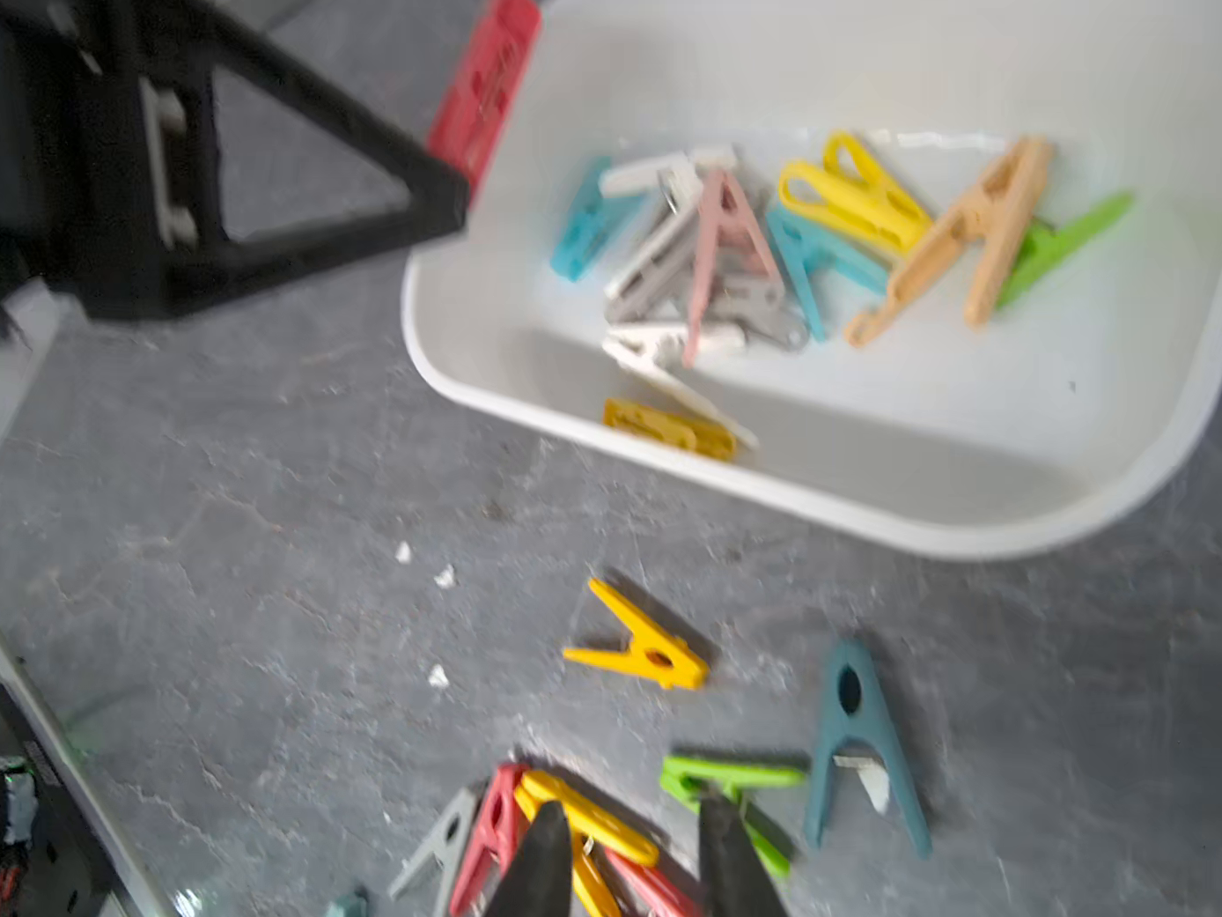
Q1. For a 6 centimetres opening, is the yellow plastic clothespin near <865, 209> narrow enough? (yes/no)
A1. yes

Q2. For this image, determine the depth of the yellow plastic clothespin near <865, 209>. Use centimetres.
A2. 21.1 centimetres

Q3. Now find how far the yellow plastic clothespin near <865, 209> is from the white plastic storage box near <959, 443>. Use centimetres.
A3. 8.3 centimetres

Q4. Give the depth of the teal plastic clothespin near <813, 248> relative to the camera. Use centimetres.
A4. 22.2 centimetres

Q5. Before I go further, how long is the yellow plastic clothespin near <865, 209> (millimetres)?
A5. 44 millimetres

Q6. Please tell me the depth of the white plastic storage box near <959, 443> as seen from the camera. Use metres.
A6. 0.198 metres

